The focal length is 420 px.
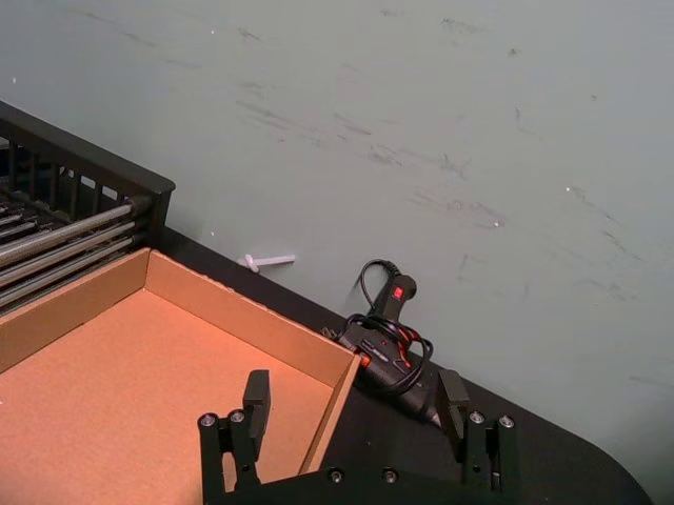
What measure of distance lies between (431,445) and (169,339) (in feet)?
0.724

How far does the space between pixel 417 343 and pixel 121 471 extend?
283 millimetres

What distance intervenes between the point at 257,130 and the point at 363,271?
175mm

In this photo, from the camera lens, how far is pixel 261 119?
401mm

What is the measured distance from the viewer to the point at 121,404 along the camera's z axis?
0.853 feet

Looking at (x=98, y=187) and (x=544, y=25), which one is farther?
(x=98, y=187)

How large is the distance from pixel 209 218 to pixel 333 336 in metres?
0.203

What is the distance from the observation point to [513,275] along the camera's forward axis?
0.379 m

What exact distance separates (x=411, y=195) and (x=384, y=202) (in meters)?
0.026

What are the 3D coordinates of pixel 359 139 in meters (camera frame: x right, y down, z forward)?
(0.018, -0.109, 0.379)

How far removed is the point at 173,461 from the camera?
0.242m

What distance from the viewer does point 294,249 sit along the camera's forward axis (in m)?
0.440

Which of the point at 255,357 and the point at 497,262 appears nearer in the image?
the point at 255,357

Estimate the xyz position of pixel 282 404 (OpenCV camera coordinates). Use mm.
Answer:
(-42, 108, 307)

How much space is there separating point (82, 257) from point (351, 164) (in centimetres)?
23.4

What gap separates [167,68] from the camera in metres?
0.415

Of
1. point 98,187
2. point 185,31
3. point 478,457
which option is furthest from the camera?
point 185,31

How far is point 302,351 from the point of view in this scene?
33.7 centimetres

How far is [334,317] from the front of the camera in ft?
1.400

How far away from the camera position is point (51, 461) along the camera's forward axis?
0.219 meters

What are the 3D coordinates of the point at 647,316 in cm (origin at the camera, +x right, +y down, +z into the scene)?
(26.7, 5.0, 35.6)

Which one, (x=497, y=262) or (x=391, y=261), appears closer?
(x=497, y=262)

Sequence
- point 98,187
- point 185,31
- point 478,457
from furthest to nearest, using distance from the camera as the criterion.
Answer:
point 185,31 → point 98,187 → point 478,457
